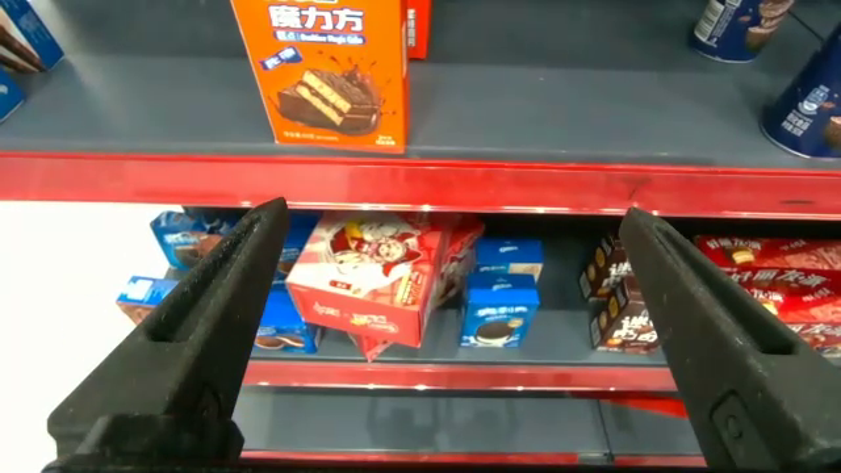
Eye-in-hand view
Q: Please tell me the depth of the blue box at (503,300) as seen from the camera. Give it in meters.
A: It's about 0.584m away.
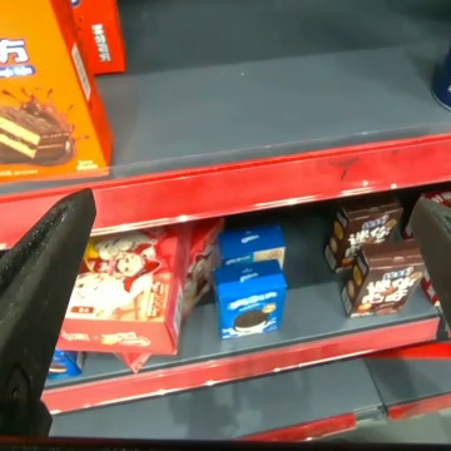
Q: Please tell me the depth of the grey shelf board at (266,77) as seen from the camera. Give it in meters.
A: It's about 0.379m away.
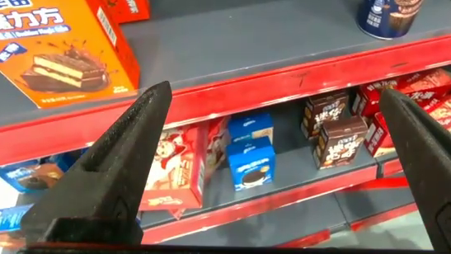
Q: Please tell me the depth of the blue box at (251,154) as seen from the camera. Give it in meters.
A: It's about 0.559m away.
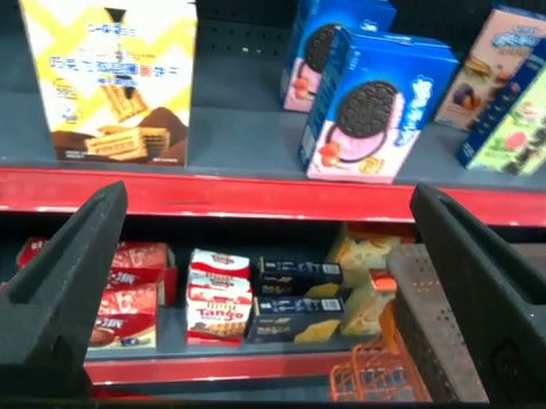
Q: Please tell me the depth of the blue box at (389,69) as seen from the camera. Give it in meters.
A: It's about 0.315m away.
